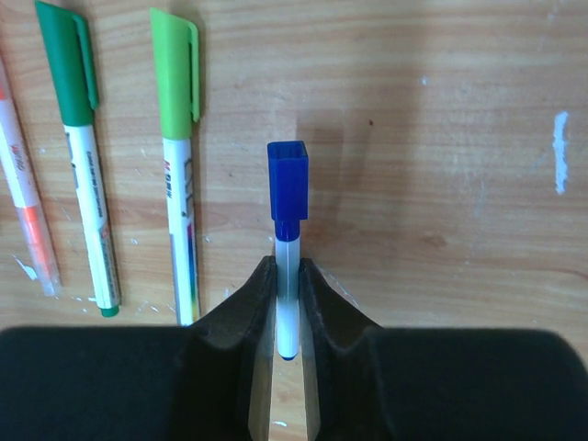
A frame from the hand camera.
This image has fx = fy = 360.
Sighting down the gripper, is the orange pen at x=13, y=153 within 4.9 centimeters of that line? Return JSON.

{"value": false}

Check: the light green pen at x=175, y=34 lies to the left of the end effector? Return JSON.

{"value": true}

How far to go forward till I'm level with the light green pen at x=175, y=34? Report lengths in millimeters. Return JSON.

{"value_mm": 37}

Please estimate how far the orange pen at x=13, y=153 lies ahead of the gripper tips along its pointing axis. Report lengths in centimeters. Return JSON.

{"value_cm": 4.0}

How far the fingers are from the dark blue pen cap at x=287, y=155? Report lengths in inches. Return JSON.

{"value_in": 2.2}

